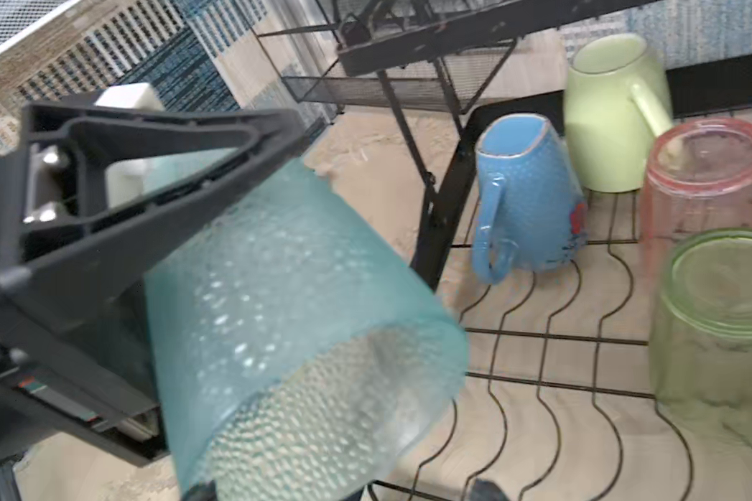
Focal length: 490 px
**Question:** Dragging both straight at the camera, does the light blue mug at pixel <529, 233> reach it after the racked green tumbler at pixel <735, 353>? Return JSON.
**Answer:** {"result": "yes"}

**Question:** If someone at the camera is told to take the rightmost of the two, which do they pick, the translucent pink tumbler at pixel <711, 164> or the light blue mug at pixel <529, 233>? Return JSON.
**Answer:** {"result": "the translucent pink tumbler"}

**Question:** In 'the racked green tumbler at pixel <735, 353> is ___ the camera than the light blue mug at pixel <529, 233>', which phrase, farther from or closer to, would make the sentence wrong? Return JSON.
**Answer:** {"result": "farther from"}

**Question:** Which has fewer pixel columns between it and the image's right edge: the racked green tumbler at pixel <735, 353> or the light blue mug at pixel <529, 233>? Return JSON.
**Answer:** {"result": "the racked green tumbler"}

